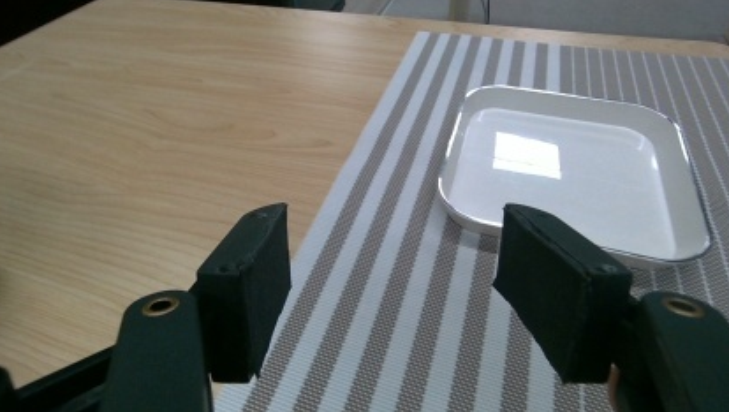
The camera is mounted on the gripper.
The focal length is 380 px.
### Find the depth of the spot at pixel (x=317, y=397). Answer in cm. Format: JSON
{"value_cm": 18.1}

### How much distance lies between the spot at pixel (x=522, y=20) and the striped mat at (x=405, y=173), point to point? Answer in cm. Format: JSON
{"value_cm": 192.9}

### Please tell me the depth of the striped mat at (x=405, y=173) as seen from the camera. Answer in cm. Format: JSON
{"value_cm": 27.9}

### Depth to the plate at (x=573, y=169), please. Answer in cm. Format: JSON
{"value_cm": 27.3}

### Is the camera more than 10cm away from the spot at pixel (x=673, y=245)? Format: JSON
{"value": true}

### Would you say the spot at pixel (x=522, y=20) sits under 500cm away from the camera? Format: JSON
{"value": true}

